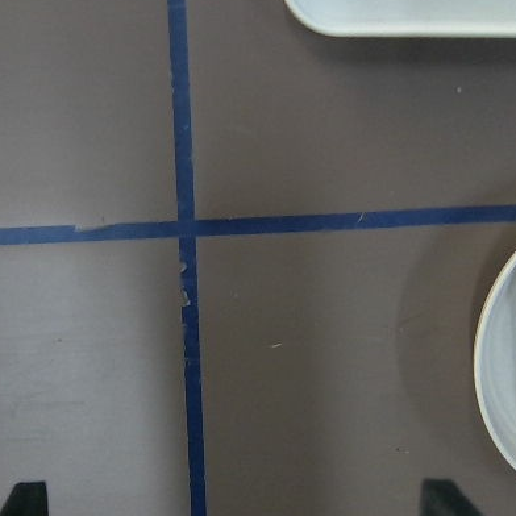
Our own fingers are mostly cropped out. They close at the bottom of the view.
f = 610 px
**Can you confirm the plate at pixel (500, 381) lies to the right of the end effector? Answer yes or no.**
yes

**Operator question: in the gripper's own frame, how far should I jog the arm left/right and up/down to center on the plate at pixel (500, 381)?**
It's 17.8 cm right and 2.8 cm down in the gripper's frame.

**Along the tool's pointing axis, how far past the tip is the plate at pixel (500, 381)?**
Close to 20.6 cm.

